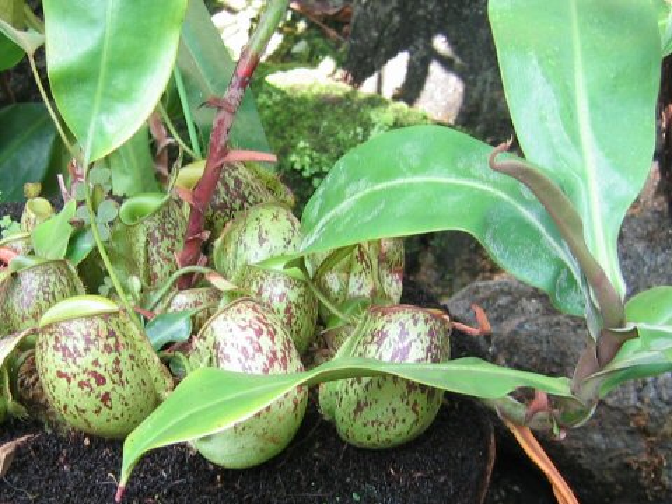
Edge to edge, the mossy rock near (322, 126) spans 12.9 centimeters.
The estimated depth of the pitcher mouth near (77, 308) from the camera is 53.2 centimeters.
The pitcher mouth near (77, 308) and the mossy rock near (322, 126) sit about 53.2 centimeters from each other.
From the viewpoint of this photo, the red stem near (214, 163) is 58.1 centimeters away.
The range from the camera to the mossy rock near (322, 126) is 104.0 centimeters.
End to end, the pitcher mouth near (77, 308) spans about 3.2 centimeters.
